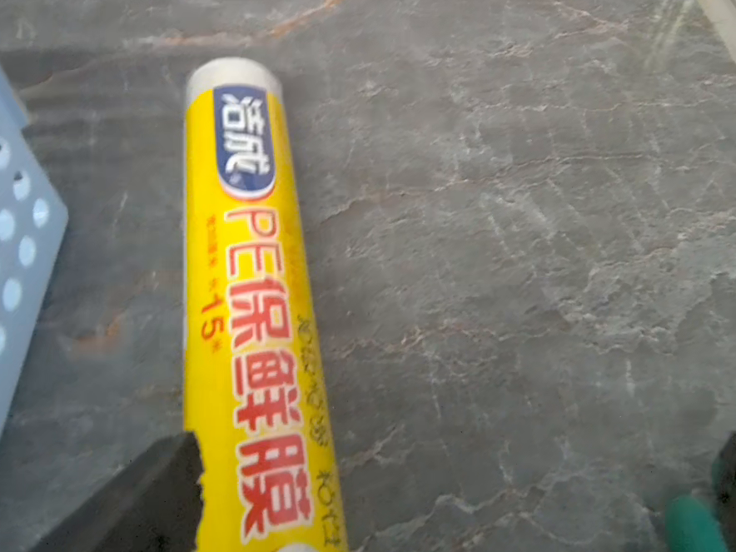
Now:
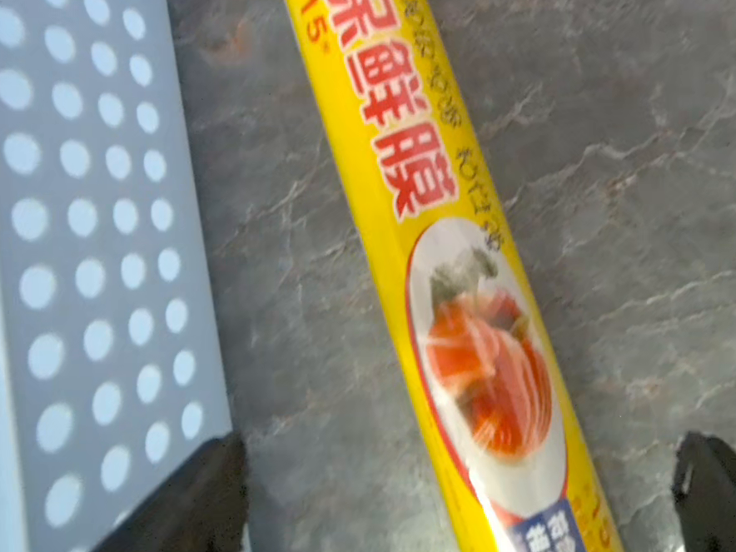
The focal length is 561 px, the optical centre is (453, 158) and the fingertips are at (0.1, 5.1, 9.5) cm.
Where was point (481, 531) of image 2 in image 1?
out of view
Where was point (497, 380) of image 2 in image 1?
out of view
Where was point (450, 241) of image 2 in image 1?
out of view
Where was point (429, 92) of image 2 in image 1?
[304, 406]
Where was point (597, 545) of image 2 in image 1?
out of view
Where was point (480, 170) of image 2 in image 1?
[336, 499]
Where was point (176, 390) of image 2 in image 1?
out of view
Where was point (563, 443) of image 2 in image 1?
out of view
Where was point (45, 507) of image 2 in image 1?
out of view
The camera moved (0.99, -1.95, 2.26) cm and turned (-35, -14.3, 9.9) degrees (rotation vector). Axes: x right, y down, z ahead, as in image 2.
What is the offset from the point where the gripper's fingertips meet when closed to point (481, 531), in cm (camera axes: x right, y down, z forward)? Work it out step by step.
Same point in image 1: out of view, so can't triangulate
Estimated depth ≈ 13.7 cm
Right of the camera ≈ 0.7 cm
Down from the camera ≈ 8.5 cm
Offset = (right, down, depth) − fingertips = (0.7, 8.5, 13.7) − (0.1, 5.1, 9.5) = (0.6, 3.4, 4.2) cm
Would closing now pinch that exact spot? no
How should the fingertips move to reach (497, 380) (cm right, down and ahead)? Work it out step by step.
Same point in image 1: out of view, so can't triangulate
Estimated depth ≈ 13.8 cm
Right of the camera ≈ 1.1 cm
Down from the camera ≈ 5.1 cm
Offset = (right, down, depth) − fingertips = (1.1, 5.1, 13.8) − (0.1, 5.1, 9.5) = (1.0, 0.0, 4.3) cm
Would closing now pinch that exact spot? no
